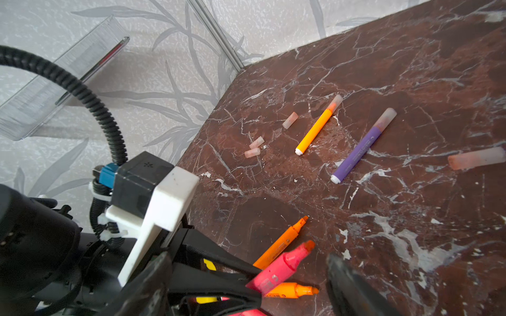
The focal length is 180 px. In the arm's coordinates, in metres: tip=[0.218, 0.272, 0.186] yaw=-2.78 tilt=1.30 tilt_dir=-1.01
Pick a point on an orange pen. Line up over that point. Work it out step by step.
Orange pen: pixel (329, 111)
Where the gripper would land: (338, 303)
Offset right in the image ≈ 0.086 m, ignoring height (the point only appears left of the landing spot because of the viewpoint)
Offset up in the image ≈ 0.266 m
Image right, in the arm's axes = (cos(yaw), sin(yaw)) = (cos(-2.78), sin(-2.78)) = (-0.935, -0.354)
Image up, in the arm's axes = (-sin(yaw), cos(yaw)) = (0.354, -0.935)
Move = offset right · image right + offset up · image up = 0.086 · (-0.935, -0.354) + 0.266 · (0.354, -0.935) = (0.014, -0.279) m
Goal = tip + move = (0.218, 0.272) + (0.014, -0.279) = (0.232, -0.007) m
Distance to move = √(0.014² + (-0.279)²) = 0.279 m
Lined up before the move (within 0.02 m)? 0.279 ≥ 0.02, so no
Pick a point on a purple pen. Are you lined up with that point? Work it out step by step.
Purple pen: pixel (389, 114)
Where the gripper would land: (338, 303)
Offset right in the image ≈ 0.151 m
Offset up in the image ≈ 0.197 m
Image right, in the arm's axes = (cos(yaw), sin(yaw)) = (cos(-2.78), sin(-2.78)) = (-0.935, -0.354)
Image up, in the arm's axes = (-sin(yaw), cos(yaw)) = (0.354, -0.935)
Move = offset right · image right + offset up · image up = 0.151 · (-0.935, -0.354) + 0.197 · (0.354, -0.935) = (-0.071, -0.238) m
Goal = tip + move = (0.218, 0.272) + (-0.071, -0.238) = (0.147, 0.034) m
Distance to move = √((-0.071)² + (-0.238)²) = 0.248 m
Lined up (within 0.02 m)? 0.248 ≥ 0.02, so no
